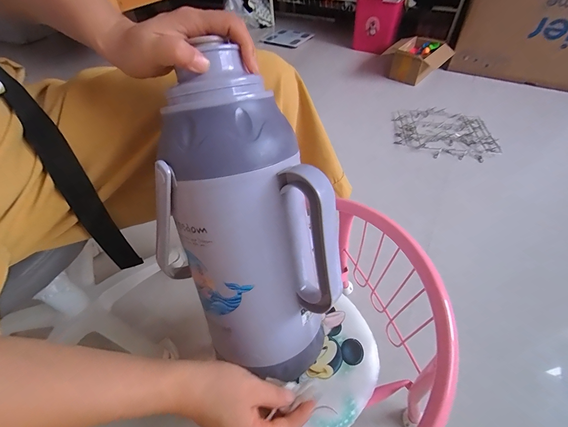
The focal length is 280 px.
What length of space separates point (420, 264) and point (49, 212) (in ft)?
1.395

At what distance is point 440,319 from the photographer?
0.938ft

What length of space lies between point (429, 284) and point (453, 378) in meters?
0.091

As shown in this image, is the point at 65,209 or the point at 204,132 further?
the point at 65,209

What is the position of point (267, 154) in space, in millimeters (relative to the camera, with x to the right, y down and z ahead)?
(-16, -54, 259)

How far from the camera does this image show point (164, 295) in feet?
2.239

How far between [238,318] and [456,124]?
1.171 metres

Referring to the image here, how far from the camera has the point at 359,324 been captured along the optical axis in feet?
1.484

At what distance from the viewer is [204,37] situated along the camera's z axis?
25.8 centimetres

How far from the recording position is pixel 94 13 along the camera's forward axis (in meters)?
0.260

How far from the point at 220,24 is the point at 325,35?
1.875m

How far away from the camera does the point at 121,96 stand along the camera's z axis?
348 mm

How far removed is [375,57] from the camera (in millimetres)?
1557

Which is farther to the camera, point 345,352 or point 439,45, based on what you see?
point 439,45

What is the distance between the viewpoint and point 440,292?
0.297 m

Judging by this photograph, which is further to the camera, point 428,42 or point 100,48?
point 428,42

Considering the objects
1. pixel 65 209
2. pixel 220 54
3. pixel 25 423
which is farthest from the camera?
pixel 65 209

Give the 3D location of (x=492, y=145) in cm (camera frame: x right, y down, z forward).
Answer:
(75.6, -24.7, 101.7)

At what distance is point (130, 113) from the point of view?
0.347 metres

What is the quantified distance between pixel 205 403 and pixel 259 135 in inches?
9.41

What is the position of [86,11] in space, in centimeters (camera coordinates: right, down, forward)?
(-18.1, -18.5, 25.8)

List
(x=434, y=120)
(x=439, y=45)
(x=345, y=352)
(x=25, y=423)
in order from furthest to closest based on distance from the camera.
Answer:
(x=439, y=45)
(x=434, y=120)
(x=345, y=352)
(x=25, y=423)

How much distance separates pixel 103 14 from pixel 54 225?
231 mm
